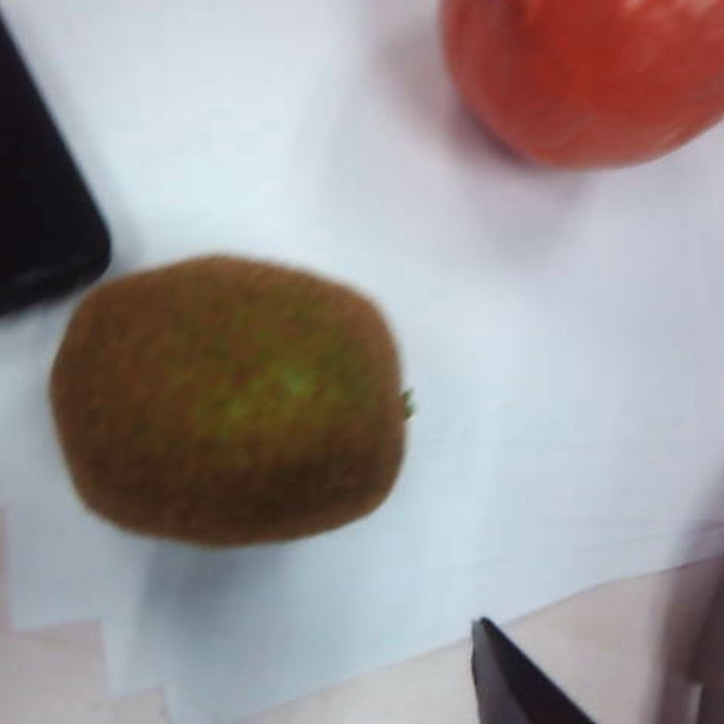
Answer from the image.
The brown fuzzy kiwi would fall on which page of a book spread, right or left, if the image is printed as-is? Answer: Left.
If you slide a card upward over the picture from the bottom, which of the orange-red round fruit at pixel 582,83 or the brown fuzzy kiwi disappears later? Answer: The orange-red round fruit.
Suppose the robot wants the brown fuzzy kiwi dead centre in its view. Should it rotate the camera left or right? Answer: Left.
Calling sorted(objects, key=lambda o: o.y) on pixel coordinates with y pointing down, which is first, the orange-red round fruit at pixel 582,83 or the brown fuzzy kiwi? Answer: The orange-red round fruit.
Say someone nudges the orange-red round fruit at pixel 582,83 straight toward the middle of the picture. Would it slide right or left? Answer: Left.
